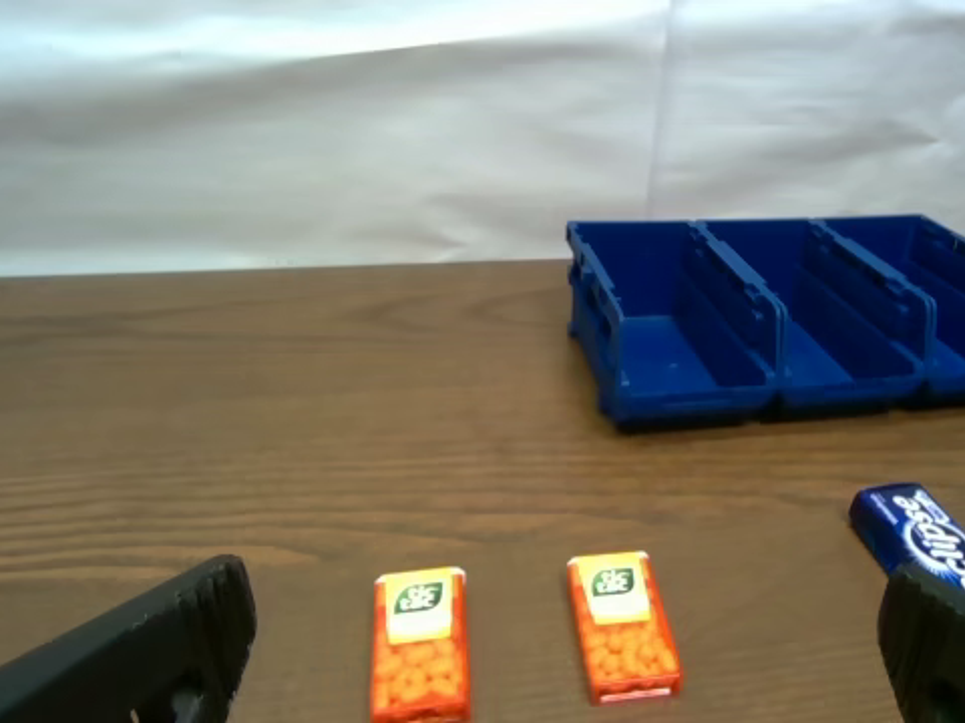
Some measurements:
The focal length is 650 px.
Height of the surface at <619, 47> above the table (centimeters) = 18.8
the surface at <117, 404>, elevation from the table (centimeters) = 0.0
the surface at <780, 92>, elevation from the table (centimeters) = 15.5
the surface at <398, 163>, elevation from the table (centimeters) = 9.3
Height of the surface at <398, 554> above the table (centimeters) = 0.0
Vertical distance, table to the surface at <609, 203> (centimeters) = 5.5
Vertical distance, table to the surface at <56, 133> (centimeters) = 11.9
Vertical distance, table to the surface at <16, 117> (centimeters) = 13.0
